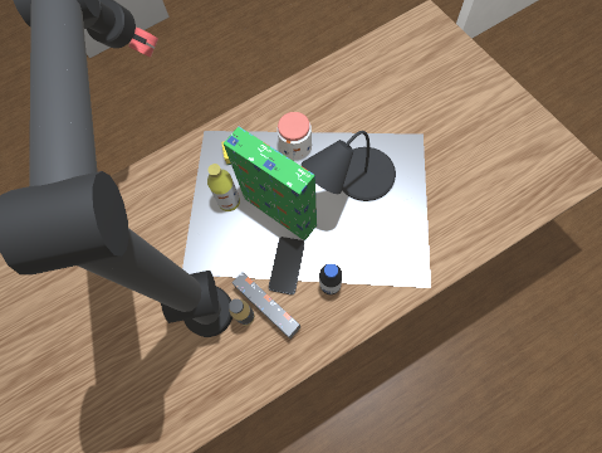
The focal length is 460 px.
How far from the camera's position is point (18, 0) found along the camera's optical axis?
652mm

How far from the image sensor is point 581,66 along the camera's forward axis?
6.877ft

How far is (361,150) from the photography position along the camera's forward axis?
1.25 meters

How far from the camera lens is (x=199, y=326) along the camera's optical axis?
1.09 m

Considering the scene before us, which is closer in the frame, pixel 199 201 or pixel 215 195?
pixel 215 195

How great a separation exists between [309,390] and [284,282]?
2.284 ft

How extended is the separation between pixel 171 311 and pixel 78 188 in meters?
0.52

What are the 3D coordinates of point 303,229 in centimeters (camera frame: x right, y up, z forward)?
(0.6, -0.7, 110.5)

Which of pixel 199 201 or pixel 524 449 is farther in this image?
pixel 524 449

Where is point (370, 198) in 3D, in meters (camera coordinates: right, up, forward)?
(0.177, 0.073, 1.204)

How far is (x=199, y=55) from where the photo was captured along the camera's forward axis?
222.6cm

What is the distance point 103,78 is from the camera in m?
2.21

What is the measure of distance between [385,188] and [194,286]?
0.58m

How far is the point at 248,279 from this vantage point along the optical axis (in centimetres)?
111.1

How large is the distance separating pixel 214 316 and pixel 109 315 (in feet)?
0.95

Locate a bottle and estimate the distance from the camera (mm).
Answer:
[331, 278], 1034 mm

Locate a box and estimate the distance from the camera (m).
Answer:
[267, 305], 1.089 m

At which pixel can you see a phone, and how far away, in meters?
(287, 266), 1.159 meters

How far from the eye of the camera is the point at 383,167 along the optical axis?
4.036 feet

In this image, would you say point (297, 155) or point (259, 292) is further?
point (297, 155)
